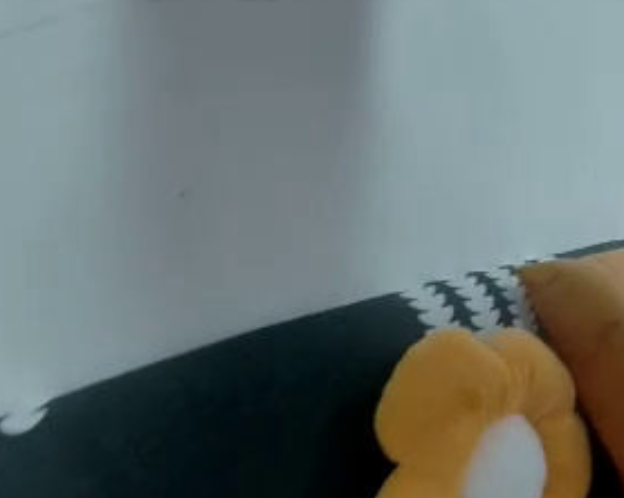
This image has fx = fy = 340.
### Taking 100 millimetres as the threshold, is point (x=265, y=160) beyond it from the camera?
Yes.

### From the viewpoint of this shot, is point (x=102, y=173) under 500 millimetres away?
Yes.

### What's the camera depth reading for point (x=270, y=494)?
223 millimetres.

